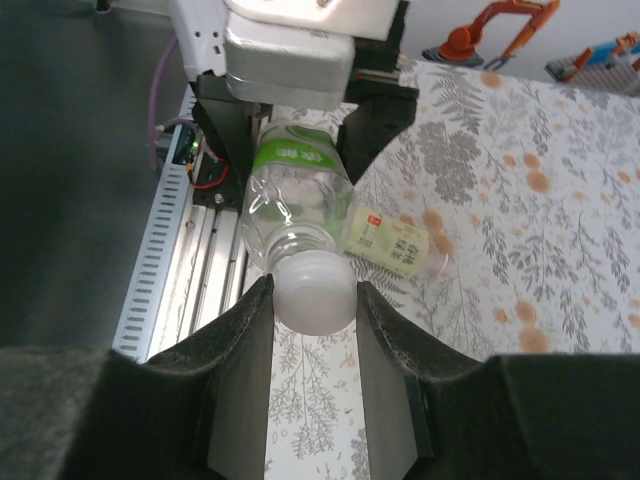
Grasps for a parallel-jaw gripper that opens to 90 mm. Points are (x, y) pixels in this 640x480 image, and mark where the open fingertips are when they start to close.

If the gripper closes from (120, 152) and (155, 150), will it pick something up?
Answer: No

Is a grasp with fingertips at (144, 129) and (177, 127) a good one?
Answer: Yes

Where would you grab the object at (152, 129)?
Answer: [[143, 127], [178, 127]]

